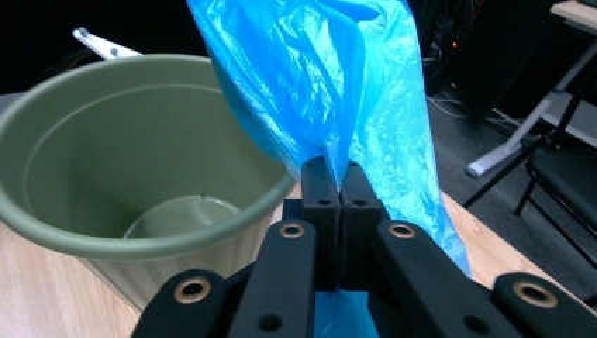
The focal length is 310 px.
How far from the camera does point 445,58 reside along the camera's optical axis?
1.792 metres

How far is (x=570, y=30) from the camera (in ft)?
4.677

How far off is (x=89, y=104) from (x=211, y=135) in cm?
11.3

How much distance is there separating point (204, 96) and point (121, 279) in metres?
0.184

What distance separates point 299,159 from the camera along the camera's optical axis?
0.124 metres

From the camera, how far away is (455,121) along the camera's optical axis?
1.816 meters

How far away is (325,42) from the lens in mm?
132

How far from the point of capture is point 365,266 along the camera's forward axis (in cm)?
8.2

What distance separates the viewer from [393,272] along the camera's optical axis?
62mm

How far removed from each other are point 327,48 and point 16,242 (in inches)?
16.65

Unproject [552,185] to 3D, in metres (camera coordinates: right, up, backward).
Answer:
(0.728, -0.048, -0.868)

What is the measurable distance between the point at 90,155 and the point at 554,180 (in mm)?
1095

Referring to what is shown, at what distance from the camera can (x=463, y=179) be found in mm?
1466

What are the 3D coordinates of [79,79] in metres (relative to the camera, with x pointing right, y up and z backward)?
(-0.180, 0.073, -0.250)

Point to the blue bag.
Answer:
(331, 92)

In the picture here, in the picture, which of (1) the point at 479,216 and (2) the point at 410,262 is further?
(1) the point at 479,216

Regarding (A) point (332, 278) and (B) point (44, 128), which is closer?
(A) point (332, 278)
